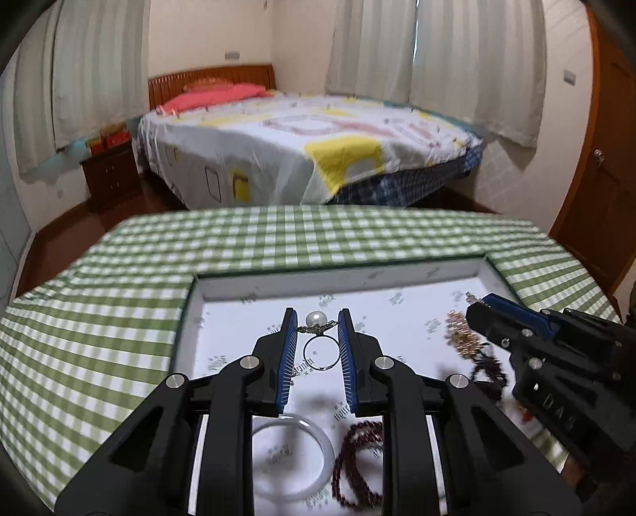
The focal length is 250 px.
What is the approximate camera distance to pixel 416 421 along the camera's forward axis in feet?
0.17

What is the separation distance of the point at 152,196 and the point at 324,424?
6.448 feet

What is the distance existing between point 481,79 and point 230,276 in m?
1.66

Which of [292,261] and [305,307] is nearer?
[305,307]

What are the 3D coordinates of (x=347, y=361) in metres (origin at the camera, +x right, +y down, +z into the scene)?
(0.011, 0.040, 0.086)

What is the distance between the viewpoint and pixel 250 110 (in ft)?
3.08

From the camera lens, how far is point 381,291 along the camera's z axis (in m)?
0.25

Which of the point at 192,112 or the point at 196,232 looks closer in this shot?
the point at 196,232

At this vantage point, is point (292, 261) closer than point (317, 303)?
No

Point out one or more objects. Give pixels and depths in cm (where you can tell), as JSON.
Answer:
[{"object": "pearl ring", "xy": [317, 319]}, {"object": "green checked cloth", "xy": [119, 302], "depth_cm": 21.3}, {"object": "white bangle", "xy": [295, 461]}, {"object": "dark red bead bracelet", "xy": [353, 471]}, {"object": "bed", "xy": [318, 151], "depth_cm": 41.5}, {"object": "white patterned tray", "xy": [278, 279], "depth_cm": 22.6}]

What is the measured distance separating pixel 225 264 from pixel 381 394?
270 millimetres

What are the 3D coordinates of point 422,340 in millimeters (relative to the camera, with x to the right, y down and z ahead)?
(96, 78, 202)

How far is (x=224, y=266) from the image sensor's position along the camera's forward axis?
11.57 inches

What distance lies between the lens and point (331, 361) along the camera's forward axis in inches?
7.41

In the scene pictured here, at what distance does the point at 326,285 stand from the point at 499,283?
20.4cm

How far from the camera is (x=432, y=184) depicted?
2.901ft

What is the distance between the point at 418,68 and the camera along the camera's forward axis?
3.942ft

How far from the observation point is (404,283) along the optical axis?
25.3 cm
